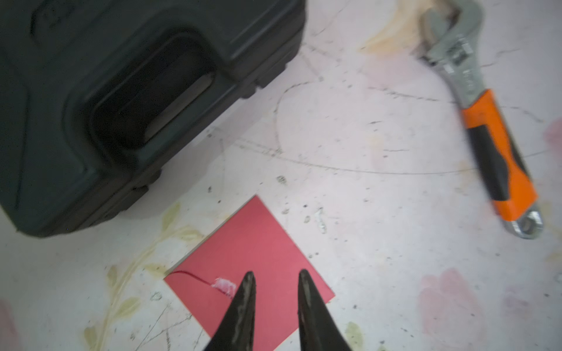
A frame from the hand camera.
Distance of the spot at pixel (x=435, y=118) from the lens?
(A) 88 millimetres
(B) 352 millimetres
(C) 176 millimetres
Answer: (C) 176 millimetres
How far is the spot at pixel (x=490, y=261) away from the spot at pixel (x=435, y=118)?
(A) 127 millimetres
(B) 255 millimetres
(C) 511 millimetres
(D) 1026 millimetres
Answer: (A) 127 millimetres
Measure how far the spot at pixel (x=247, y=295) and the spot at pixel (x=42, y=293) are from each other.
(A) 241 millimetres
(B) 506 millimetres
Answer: (A) 241 millimetres
